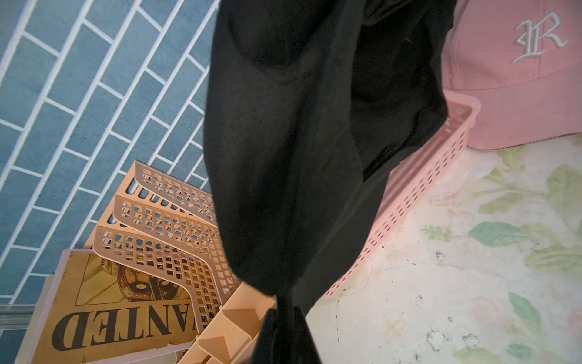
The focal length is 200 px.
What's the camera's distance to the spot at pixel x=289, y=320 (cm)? 7.8 cm
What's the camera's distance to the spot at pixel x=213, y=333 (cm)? 40.4 cm
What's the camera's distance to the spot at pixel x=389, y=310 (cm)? 29.9 cm
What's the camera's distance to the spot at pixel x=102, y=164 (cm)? 37.0 cm
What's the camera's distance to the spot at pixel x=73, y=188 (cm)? 36.2 cm
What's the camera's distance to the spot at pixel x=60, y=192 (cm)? 35.3 cm
